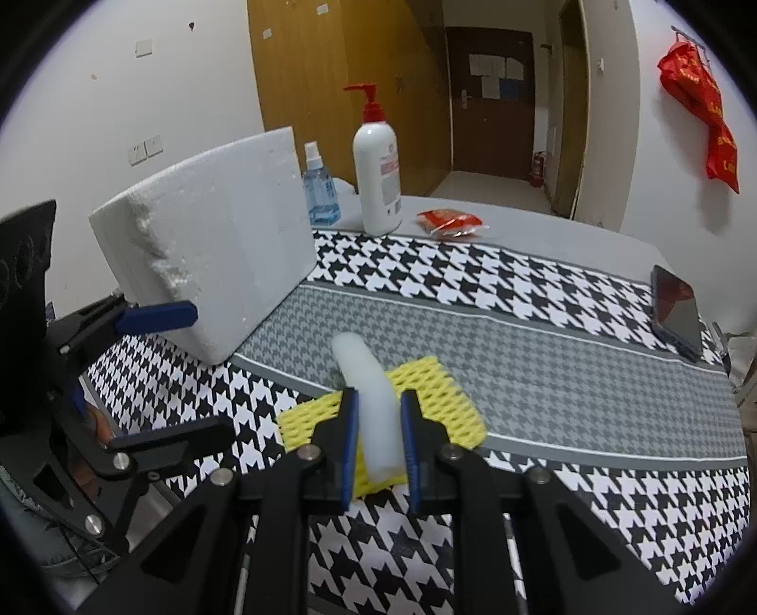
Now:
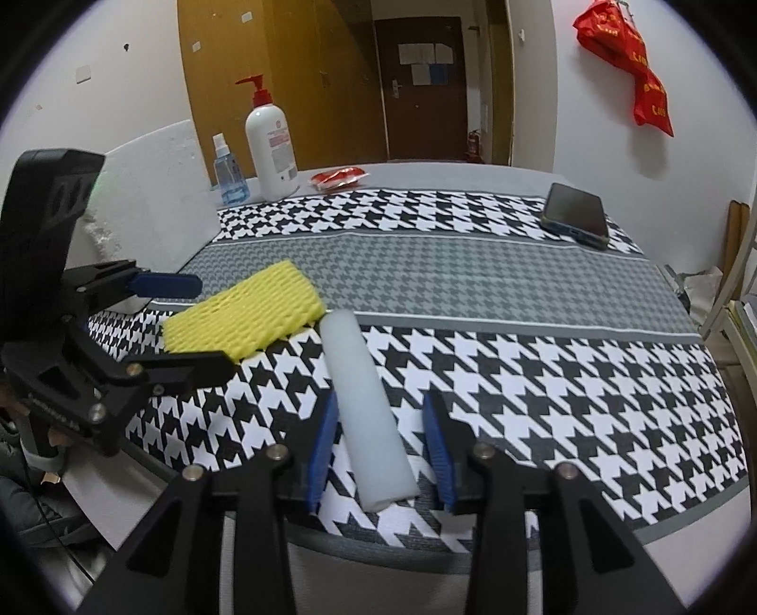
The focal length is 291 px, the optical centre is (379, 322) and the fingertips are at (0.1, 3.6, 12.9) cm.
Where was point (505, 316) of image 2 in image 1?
[629, 449]
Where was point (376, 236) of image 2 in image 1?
[515, 326]
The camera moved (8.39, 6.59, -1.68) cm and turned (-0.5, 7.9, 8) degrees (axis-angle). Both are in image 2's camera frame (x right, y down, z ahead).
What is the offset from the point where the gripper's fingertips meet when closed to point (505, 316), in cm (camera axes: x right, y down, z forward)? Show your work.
In image 1: (629, 449)
Lens distortion: too large to triangulate
Depth by eye ≈ 16.7 cm
Right of the camera ≈ 7.8 cm
Down from the camera ≈ -0.4 cm
From the fingertips = (right, down, depth) − fingertips = (7.8, -0.4, 16.7) − (0.1, 3.6, 12.9) = (7.7, -4.0, 3.8) cm
Between the fingers? no
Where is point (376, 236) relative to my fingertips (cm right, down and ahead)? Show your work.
In image 1: (515, 326)
Lens distortion: too large to triangulate
Depth by eye ≈ 25.6 cm
Right of the camera ≈ -0.2 cm
Down from the camera ≈ -7.8 cm
From the fingertips = (right, down, depth) − fingertips = (-0.2, -7.8, 25.6) − (0.1, 3.6, 12.9) = (-0.3, -11.4, 12.7) cm
Between the fingers? no
